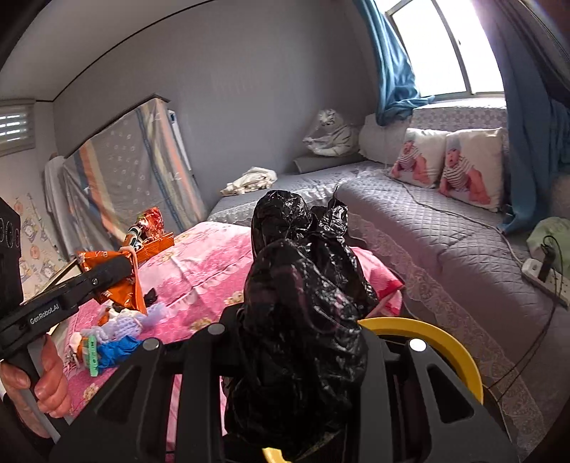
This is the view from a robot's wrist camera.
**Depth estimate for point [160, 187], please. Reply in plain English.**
About 1.76 meters.

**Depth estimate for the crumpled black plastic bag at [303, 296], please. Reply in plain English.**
The camera is 0.08 meters from the crumpled black plastic bag at [303, 296].

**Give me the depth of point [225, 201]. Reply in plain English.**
Point [225, 201] sits about 1.74 meters away.

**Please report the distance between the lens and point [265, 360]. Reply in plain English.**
I'd say 0.07 meters.

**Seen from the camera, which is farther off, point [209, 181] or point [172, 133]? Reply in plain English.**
Point [209, 181] is the farther one.

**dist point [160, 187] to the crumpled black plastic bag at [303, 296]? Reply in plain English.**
~2.09 meters

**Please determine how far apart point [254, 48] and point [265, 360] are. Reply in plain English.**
Straight line: 2.73 meters.

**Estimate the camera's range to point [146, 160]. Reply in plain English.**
It's roughly 1.65 meters from the lens.

